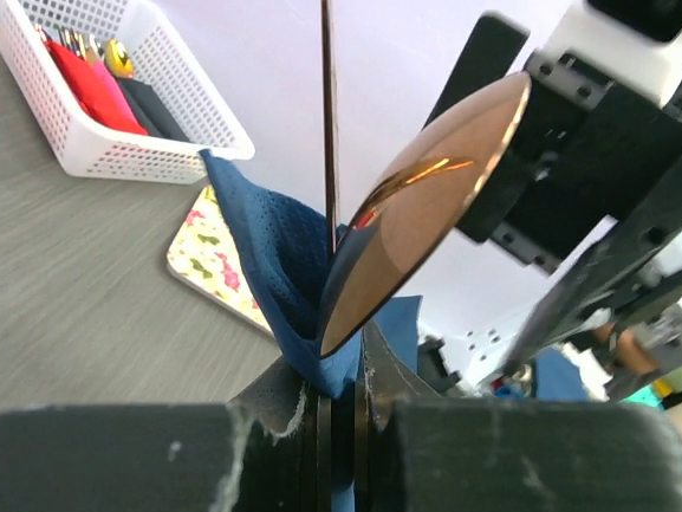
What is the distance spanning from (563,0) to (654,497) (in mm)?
781

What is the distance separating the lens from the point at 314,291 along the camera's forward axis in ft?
0.361

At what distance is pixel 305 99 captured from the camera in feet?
2.536

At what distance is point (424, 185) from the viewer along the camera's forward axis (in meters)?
0.080

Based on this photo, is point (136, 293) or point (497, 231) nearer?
point (497, 231)

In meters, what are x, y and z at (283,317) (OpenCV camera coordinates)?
(-0.012, 0.013, 0.097)

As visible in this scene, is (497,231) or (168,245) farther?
(168,245)

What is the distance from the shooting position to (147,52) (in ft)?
2.458

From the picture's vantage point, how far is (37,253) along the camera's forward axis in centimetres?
45.4

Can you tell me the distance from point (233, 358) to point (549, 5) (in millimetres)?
645

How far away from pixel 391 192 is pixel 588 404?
58 millimetres

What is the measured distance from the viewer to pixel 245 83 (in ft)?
2.551

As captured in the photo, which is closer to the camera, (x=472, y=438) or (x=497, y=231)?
(x=472, y=438)

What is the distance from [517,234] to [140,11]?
0.741 m

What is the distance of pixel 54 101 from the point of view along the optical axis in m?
0.503

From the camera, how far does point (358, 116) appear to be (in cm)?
77.0

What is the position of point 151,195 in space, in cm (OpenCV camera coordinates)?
(-25.2, -8.0, 62.4)
